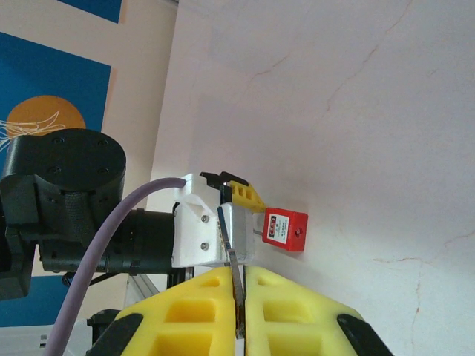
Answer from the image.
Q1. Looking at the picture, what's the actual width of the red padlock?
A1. 46 mm

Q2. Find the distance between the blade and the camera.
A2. 77 mm

